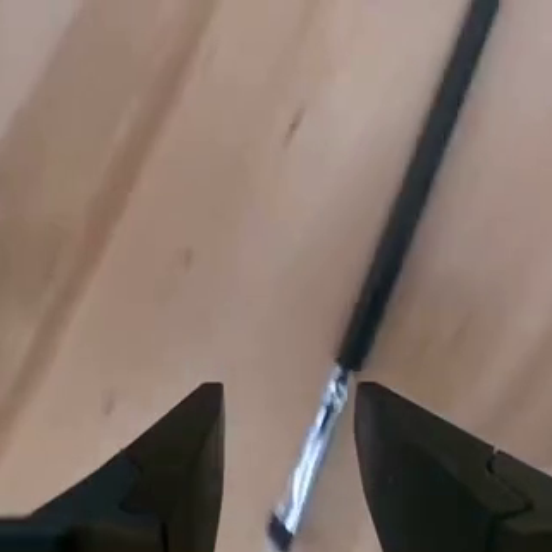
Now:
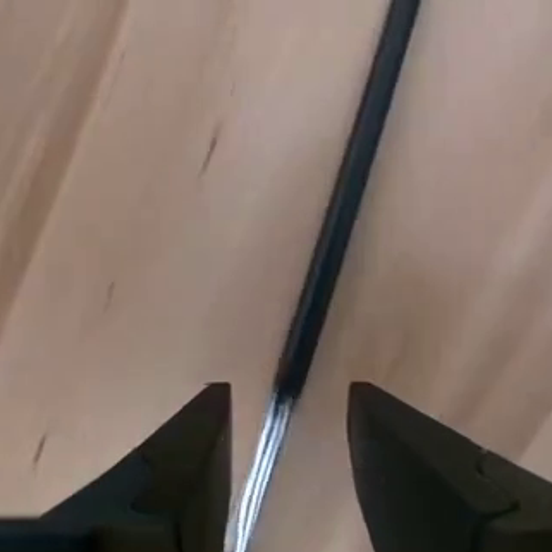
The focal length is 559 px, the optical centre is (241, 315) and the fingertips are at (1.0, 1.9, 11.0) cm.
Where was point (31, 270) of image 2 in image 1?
[115, 238]
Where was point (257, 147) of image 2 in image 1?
[334, 133]
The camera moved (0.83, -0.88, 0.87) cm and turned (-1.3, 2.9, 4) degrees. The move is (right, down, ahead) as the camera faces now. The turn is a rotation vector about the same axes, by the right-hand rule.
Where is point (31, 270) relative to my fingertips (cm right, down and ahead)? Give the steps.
In image 1: (115, 238)
Lens distortion: small
Corrected for the turn = (115, 238) rotated by (1.3, -2.9, -4) degrees = (79, 234)
Parallax in x = 79 - 31 = 48 px
Pixels from centre = 79 - 241 = -162 px
Depth = (focal length * move right - pixels from centre * move ahead) / parallax = (559 * 0.83 - (-162) * 0.87) / 48 = (463.97 - (-140.94)) / 48 = 604.91 / 48 = 12.6 cm
Right of the camera = (x - centre x) * depth / focal length = (31 - 241) * 12.6 / 559 = -4.7 cm
Down from the camera = (y - centre y) * depth / focal length = (270 - 315) * 12.6 / 559 = -1.0 cm
From the fingertips = (right, down, depth) - fingertips = (-4.7, -1.0, 12.6) - (1.0, 1.9, 11.0) = (-5.7, -2.9, 1.6) cm
Would closing now pinch that exact spot? no
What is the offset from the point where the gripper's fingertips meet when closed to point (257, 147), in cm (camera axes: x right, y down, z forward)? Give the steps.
In image 1: (334, 133)
Lens distortion: small
Corrected for the turn = (334, 133) rotated by (1.3, -2.9, -4) degrees = (292, 115)
Parallax in x = 292 - 257 = 35 px
Pixels from centre = 292 - 241 = 51 px
Depth = (focal length * move right - pixels from centre * move ahead) / parallax = (559 * 0.83 - 51 * 0.87) / 35 = (463.97 - 44.37) / 35 = 419.6 / 35 = 12.0 cm
Right of the camera = (x - centre x) * depth / focal length = (257 - 241) * 12.0 / 559 = 0.3 cm
Down from the camera = (y - centre y) * depth / focal length = (147 - 315) * 12.0 / 559 = -3.6 cm
From the fingertips = (right, down, depth) - fingertips = (0.3, -3.6, 12.0) - (1.0, 1.9, 11.0) = (-0.7, -5.5, 1.0) cm
Would closing now pinch that exact spot? no
